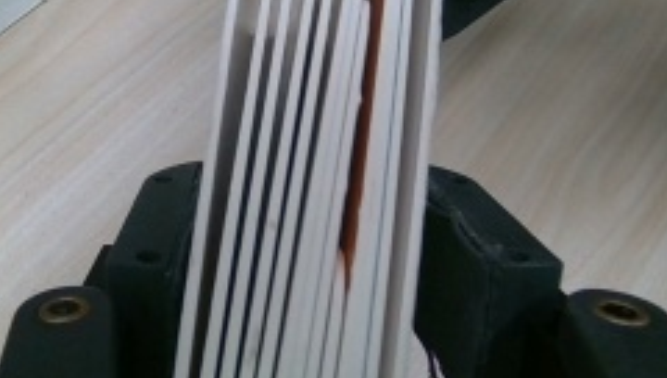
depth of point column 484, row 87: 245 mm
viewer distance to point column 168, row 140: 207 mm
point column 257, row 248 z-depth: 73 mm
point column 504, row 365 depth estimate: 77 mm
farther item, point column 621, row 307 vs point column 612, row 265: point column 612, row 265
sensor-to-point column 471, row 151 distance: 230 mm
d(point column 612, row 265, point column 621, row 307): 158 mm
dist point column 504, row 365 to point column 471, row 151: 159 mm
